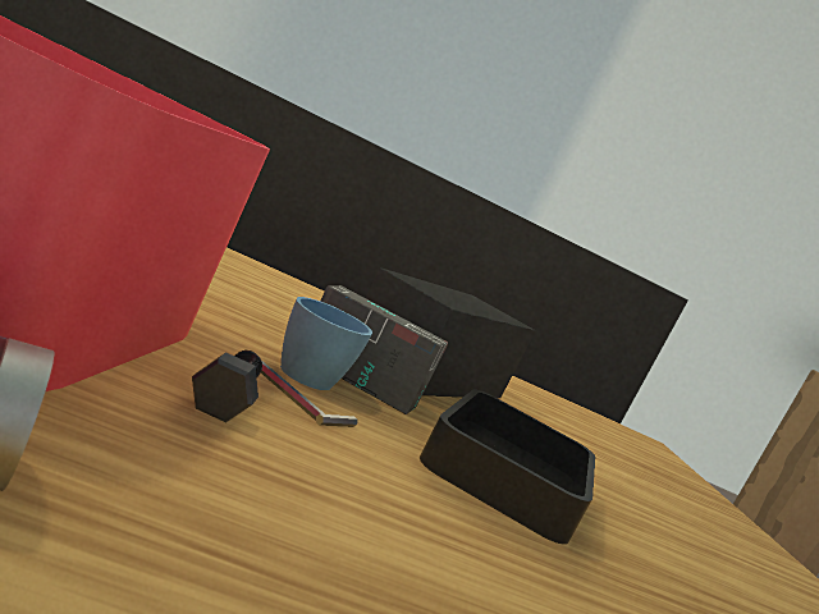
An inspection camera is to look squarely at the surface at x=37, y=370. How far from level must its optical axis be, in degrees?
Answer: 67
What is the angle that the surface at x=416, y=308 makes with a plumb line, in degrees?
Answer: 0
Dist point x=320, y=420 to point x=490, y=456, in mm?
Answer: 110
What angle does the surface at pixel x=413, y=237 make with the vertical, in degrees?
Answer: 0
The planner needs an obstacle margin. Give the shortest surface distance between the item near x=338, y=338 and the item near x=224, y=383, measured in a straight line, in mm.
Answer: 60
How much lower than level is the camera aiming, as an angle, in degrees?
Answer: 8
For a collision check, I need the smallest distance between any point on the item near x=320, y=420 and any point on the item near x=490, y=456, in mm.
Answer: 47
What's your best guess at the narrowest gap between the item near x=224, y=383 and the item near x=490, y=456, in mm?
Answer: 120
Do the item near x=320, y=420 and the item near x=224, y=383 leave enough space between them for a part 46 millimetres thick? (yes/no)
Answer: no
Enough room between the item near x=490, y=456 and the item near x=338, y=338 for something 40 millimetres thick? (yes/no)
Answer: yes
